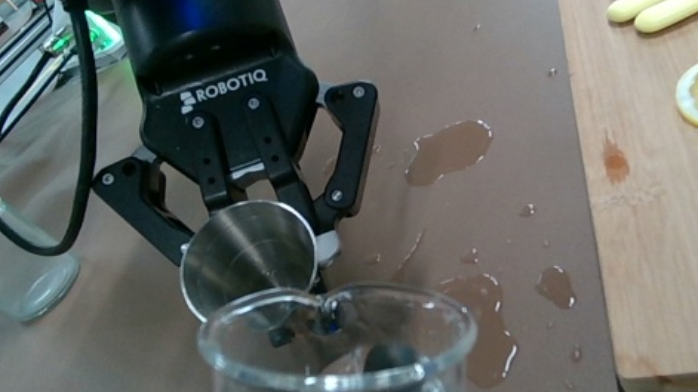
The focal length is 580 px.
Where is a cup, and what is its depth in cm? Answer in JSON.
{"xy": [255, 246], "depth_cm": 21.1}
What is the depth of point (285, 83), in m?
0.240
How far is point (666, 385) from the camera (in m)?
0.218
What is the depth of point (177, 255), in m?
0.241
